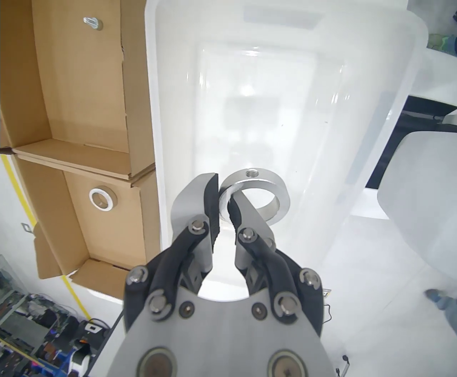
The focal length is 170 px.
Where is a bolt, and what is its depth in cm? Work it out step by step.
Position in the image: (92, 23)
Edge pixels: (84, 17), (102, 27)
Size in the image = sqrt((102 - 84)^2 + (27 - 17)^2) = 21 px
Actual size: about 2.2 cm
Distance from the camera = focal length * actual size / size in the image = 170 * 2.2 / 21 = 17.8 cm
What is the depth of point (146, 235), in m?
0.28
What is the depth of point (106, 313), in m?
2.32
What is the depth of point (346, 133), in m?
0.21
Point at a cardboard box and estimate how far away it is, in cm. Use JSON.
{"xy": [71, 107], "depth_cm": 25.4}
